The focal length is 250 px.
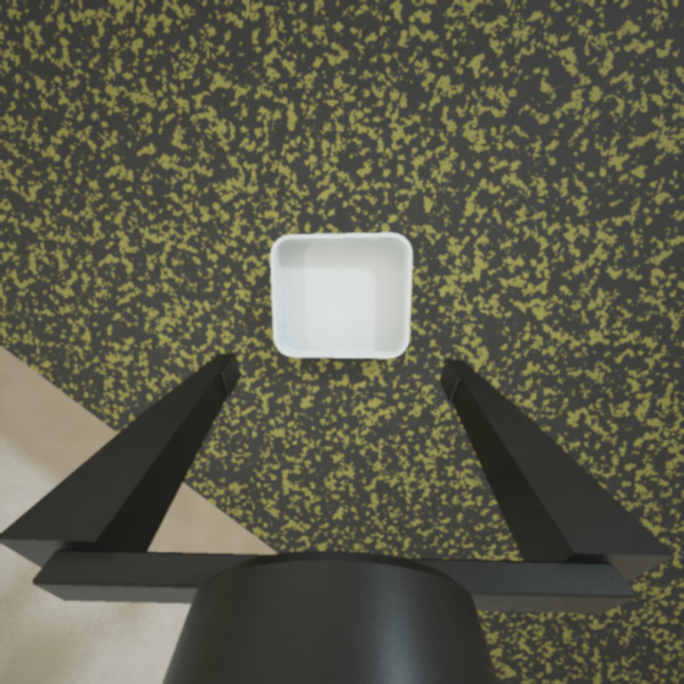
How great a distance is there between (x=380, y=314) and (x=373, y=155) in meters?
0.12

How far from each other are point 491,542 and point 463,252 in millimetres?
263

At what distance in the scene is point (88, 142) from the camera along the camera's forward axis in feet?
0.68

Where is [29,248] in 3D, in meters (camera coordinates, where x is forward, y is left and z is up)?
(0.223, 0.276, 0.083)

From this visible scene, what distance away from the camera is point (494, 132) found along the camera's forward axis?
18.7 cm

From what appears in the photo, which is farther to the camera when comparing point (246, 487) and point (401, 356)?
point (246, 487)

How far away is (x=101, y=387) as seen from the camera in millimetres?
238

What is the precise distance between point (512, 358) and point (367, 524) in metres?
0.20

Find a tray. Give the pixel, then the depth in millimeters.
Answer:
(341, 294), 208 millimeters

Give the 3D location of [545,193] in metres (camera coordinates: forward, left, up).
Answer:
(0.191, -0.153, 0.112)

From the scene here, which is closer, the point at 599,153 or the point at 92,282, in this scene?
the point at 599,153

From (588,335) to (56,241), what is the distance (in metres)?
0.46

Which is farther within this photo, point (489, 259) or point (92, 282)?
point (92, 282)

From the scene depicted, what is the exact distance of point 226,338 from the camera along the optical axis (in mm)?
223

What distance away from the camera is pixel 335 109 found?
192mm

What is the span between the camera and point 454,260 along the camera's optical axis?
202 mm

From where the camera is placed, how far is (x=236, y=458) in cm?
23.9

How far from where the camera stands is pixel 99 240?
0.22 meters
